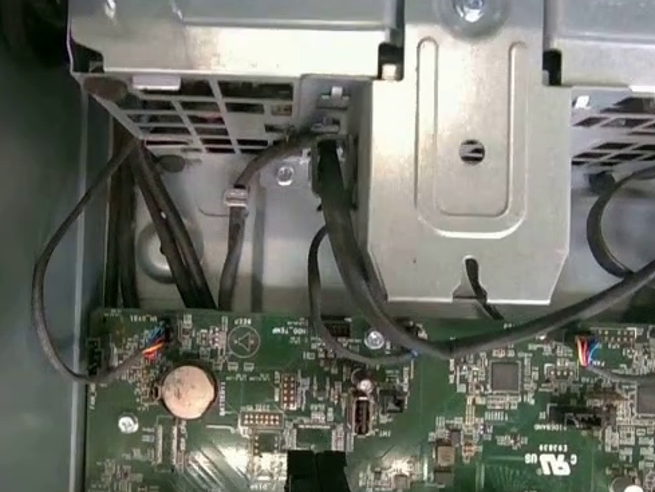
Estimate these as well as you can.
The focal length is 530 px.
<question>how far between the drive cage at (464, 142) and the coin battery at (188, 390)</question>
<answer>5.2 inches</answer>
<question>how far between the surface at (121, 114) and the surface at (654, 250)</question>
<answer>8.6 inches</answer>
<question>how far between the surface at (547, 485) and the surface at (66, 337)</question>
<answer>7.5 inches</answer>
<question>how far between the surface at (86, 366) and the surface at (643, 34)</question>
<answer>7.8 inches</answer>
